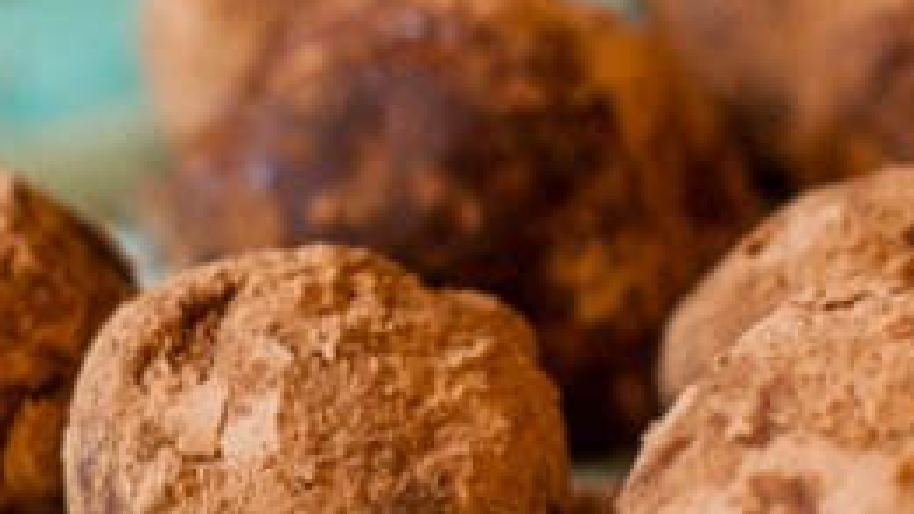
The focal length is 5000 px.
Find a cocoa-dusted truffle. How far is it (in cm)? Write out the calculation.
Pixel: (478, 155)
Opposite edges: (260, 71), (723, 246)
Apparent size = sqrt((723 - 260)**2 + (246 - 71)**2) = 495 px
Physical size ~ 2.9 cm
Distance = focal length * physical size / apparent size = 5000 * 2.9 / 495 = 29.3 cm
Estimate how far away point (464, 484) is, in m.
0.265
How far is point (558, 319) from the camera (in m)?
0.287
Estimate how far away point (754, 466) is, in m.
0.255
